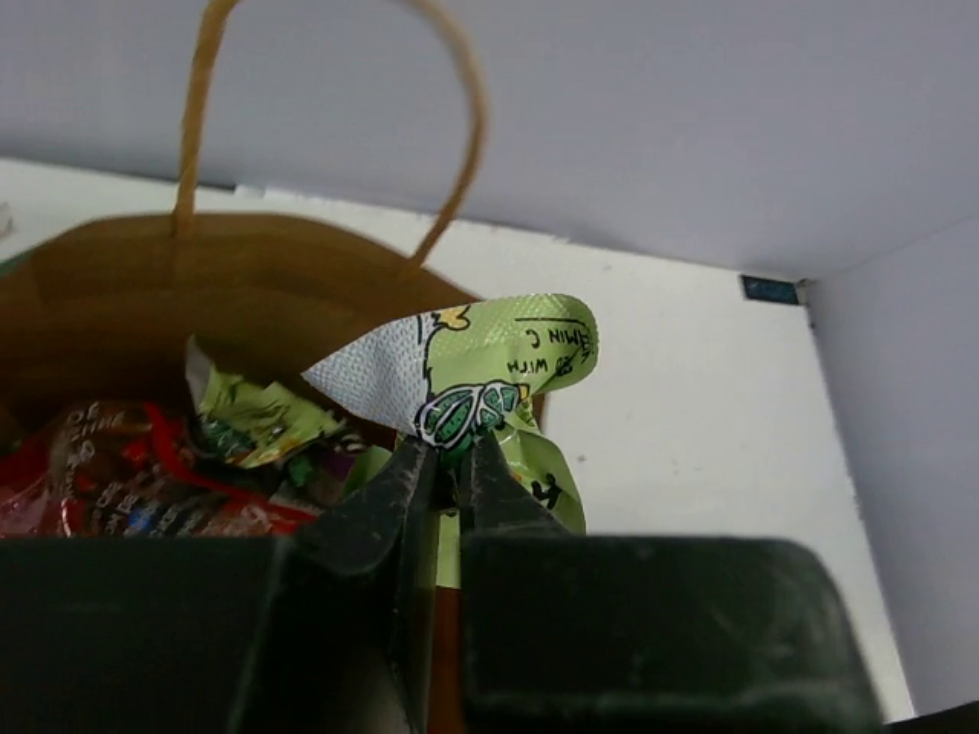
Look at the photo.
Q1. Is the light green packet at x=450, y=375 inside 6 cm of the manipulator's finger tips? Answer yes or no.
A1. Yes.

